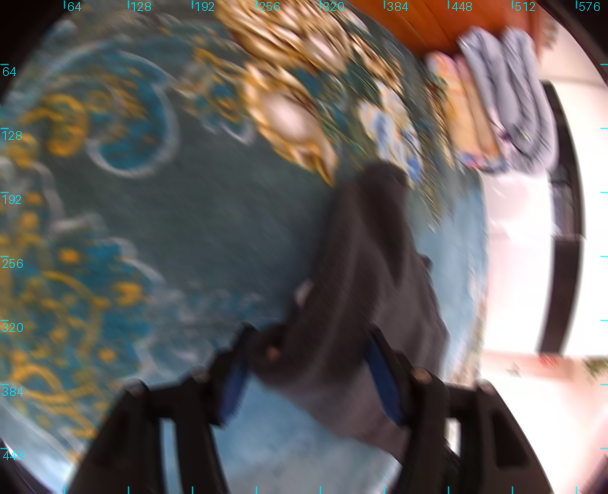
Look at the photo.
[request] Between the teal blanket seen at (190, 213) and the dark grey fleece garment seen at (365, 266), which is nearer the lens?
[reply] the teal blanket
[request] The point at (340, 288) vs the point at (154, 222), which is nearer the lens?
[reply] the point at (154, 222)
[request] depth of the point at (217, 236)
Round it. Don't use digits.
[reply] thirteen centimetres
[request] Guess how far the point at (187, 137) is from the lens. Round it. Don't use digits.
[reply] twelve centimetres
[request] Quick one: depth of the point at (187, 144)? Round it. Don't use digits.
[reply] twelve centimetres
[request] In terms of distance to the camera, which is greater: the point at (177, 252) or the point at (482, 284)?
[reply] the point at (482, 284)
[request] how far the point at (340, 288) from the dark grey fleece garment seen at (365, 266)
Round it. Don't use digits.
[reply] three centimetres
